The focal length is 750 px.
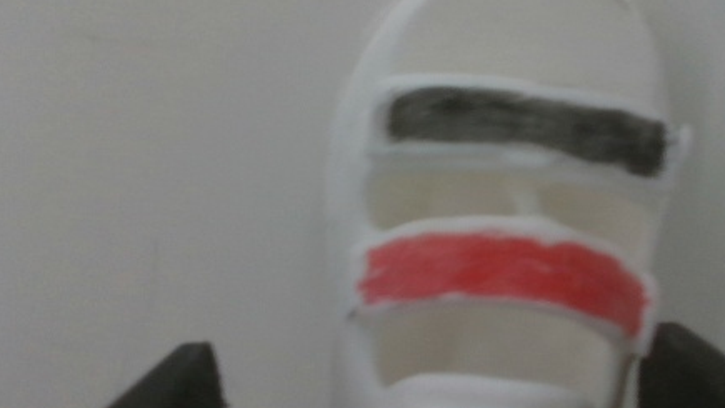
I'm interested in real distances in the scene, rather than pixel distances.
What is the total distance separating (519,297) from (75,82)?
0.09 metres

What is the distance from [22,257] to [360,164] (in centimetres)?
8.0

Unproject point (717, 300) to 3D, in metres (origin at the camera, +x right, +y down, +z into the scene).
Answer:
(0.072, 0.020, 0.149)

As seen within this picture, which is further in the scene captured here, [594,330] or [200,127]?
[200,127]

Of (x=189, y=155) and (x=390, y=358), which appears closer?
(x=390, y=358)

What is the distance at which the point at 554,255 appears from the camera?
0.10 meters

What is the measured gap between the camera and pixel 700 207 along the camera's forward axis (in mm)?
144

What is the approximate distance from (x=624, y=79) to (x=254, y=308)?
83 millimetres

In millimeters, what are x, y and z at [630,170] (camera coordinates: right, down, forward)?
(39, -5, 106)

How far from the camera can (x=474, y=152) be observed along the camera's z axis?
0.10 meters

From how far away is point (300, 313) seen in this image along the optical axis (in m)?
0.15

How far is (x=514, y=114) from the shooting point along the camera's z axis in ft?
0.34

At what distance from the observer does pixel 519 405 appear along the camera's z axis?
0.321 ft

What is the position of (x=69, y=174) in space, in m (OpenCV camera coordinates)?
(-0.056, -0.006, 0.149)

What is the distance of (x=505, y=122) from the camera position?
0.344 ft

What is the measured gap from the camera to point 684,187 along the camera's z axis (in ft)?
0.47

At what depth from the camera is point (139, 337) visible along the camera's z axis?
155mm

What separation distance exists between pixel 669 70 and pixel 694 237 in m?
0.03

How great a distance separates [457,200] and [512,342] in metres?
0.02

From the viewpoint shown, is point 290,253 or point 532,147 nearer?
point 532,147
